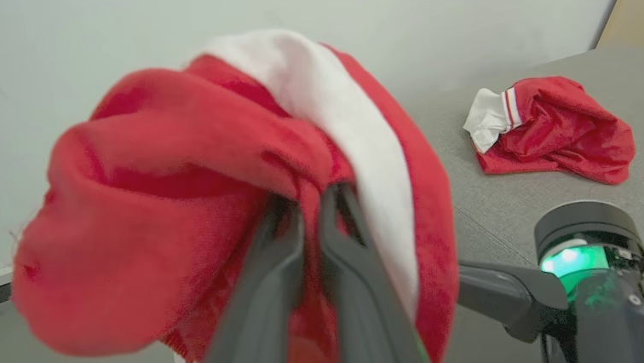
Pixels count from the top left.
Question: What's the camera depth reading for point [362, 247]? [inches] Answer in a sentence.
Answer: Seen from the camera, point [362, 247] lies at a depth of 3.4 inches.

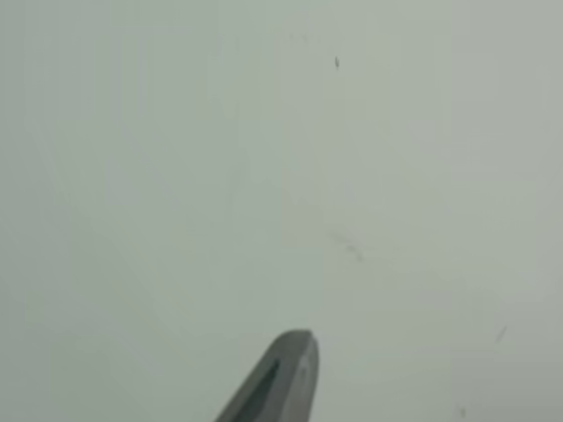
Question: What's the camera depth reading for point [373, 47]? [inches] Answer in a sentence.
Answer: Seen from the camera, point [373, 47] lies at a depth of 22.4 inches.

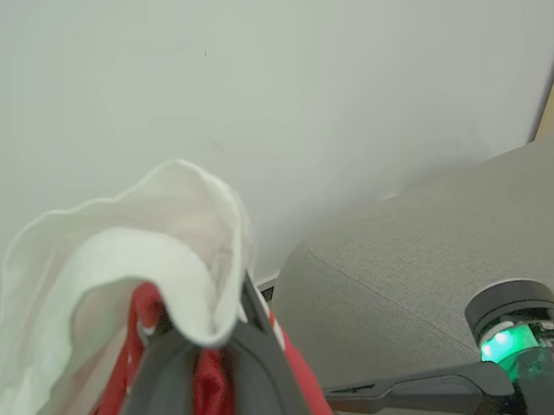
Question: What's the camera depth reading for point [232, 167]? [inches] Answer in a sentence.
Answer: Seen from the camera, point [232, 167] lies at a depth of 32.2 inches.

